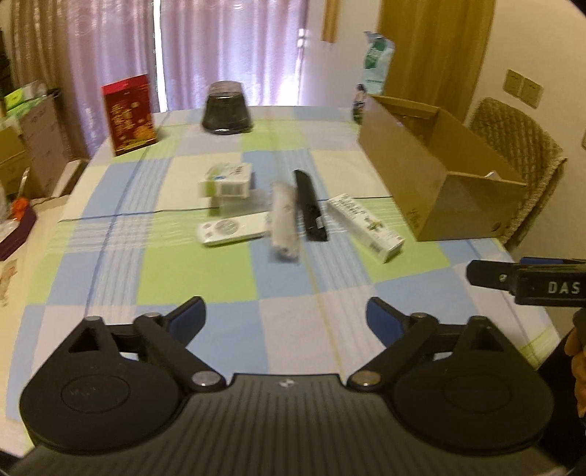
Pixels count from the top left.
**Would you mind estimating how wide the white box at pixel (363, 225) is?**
Close to 4.3 centimeters.

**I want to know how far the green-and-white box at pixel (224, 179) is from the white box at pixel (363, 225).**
It comes to 20.3 centimeters.

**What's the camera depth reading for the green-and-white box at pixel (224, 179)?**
37.1 centimeters.

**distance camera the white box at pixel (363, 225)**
Maybe 36.9 centimeters.

